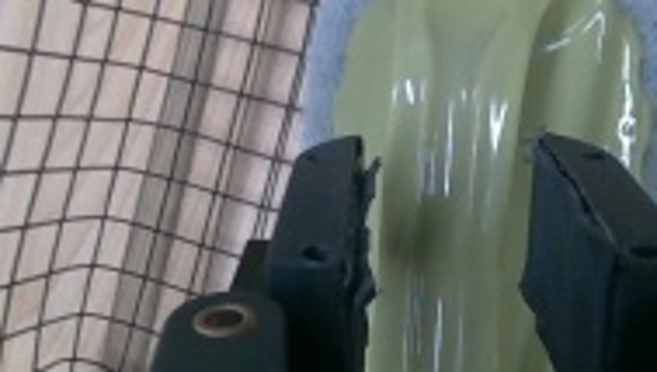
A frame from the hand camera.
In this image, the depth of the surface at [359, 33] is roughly 6 inches.
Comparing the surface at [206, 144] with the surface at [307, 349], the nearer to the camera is the surface at [307, 349].
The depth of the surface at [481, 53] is 5 inches.
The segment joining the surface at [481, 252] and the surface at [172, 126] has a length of 4 inches.
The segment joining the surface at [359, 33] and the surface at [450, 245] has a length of 2 inches.
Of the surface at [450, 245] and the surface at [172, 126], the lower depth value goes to the surface at [450, 245].
